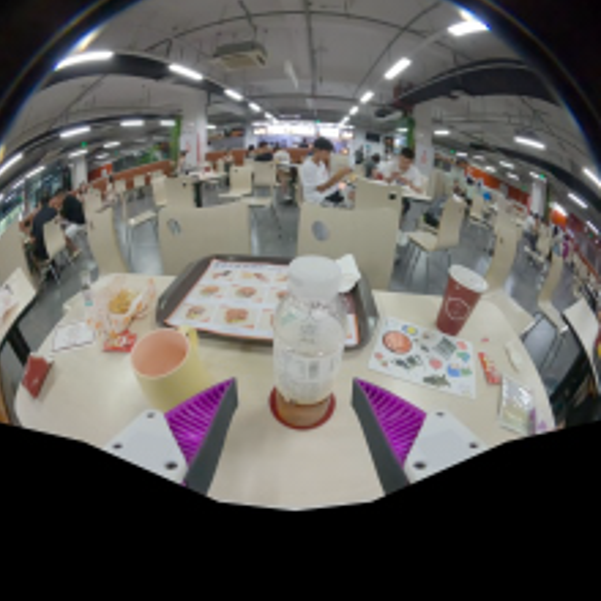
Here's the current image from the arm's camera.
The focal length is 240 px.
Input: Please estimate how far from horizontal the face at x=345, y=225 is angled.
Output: 74°.
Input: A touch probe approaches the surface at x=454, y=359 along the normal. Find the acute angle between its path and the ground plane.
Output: 89°.
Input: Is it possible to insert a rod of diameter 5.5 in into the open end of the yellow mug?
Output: No.
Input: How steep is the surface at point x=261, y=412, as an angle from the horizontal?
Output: 0°.
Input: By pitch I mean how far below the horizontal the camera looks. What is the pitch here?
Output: 36°.
